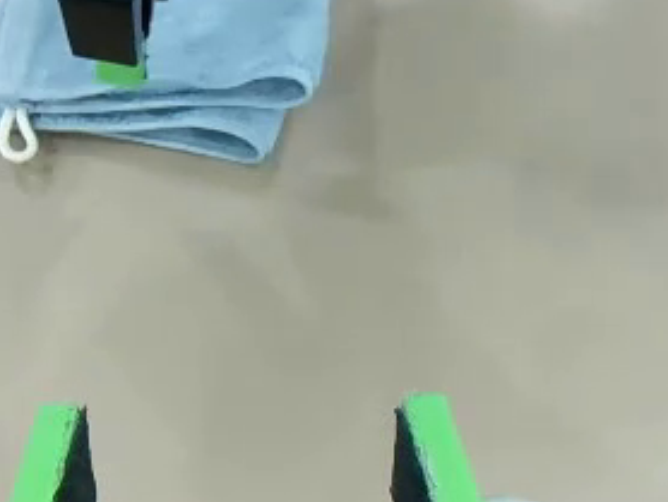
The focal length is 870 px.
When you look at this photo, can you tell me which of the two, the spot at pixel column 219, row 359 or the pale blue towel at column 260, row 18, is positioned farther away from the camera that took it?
The pale blue towel at column 260, row 18
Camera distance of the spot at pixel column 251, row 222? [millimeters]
415 mm
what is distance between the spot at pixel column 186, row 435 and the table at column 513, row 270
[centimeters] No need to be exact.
17 cm
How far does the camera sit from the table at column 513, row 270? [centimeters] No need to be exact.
42 cm
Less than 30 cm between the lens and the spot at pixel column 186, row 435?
No
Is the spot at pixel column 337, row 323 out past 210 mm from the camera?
Yes
